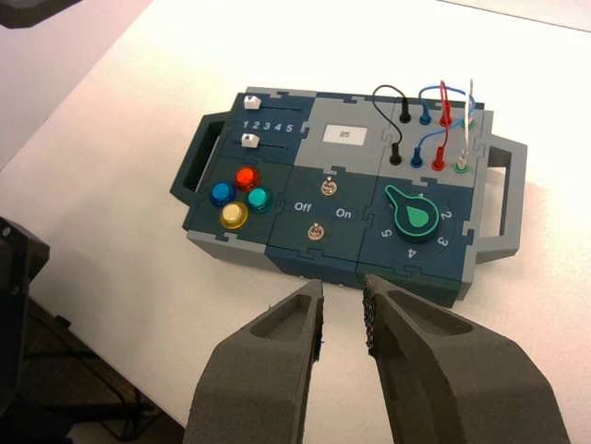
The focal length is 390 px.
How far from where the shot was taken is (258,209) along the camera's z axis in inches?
17.56

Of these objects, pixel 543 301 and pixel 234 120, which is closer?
pixel 543 301

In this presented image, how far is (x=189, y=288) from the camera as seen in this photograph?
1.687 ft

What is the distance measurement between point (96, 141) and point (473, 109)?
0.589m

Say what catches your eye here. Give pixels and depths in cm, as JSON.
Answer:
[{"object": "box", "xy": [339, 185], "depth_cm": 43.4}]

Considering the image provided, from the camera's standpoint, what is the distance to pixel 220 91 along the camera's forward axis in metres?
0.650

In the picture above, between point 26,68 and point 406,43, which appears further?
point 26,68

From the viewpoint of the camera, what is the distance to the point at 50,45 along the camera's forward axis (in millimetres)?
718

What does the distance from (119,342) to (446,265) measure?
409mm

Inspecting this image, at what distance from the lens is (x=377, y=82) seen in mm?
569

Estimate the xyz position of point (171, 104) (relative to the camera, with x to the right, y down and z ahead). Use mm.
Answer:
(-206, -195, 668)

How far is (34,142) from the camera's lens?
0.724 meters

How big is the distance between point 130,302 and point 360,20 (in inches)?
21.57

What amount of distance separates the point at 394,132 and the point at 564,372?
29.9 centimetres

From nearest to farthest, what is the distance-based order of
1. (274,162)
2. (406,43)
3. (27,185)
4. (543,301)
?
(543,301)
(274,162)
(406,43)
(27,185)

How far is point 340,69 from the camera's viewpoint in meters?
0.598

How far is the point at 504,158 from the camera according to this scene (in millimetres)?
408

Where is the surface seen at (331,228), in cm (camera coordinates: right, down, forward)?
(3.8, 0.6, 41.5)
